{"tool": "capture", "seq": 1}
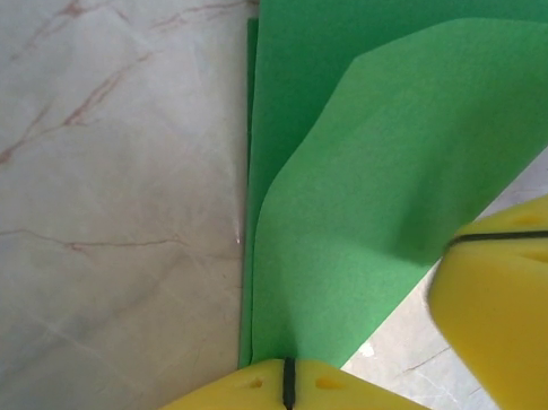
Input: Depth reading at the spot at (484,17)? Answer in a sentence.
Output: The distance between the lens and the spot at (484,17) is 9 cm.
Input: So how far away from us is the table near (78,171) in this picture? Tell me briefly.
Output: The table near (78,171) sits 6 cm from the camera.
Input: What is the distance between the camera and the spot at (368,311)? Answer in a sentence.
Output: Looking through the camera, the spot at (368,311) is about 10 cm away.
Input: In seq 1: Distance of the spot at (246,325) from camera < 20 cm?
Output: yes
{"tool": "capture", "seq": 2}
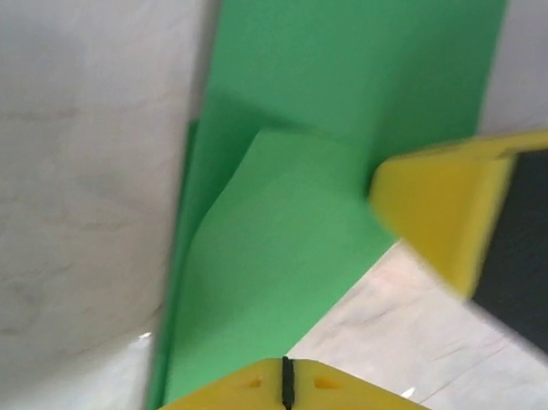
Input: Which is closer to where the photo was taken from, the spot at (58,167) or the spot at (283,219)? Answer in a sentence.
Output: Checking the spot at (58,167) against the spot at (283,219), the one with less depth is the spot at (58,167).
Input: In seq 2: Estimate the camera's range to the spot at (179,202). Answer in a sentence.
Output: The range from the camera to the spot at (179,202) is 10 cm.
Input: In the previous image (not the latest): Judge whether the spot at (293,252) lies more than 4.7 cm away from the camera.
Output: yes
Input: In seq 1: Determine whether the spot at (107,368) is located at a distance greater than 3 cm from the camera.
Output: yes
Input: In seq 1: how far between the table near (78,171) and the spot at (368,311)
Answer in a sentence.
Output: The table near (78,171) and the spot at (368,311) are 7 cm apart.
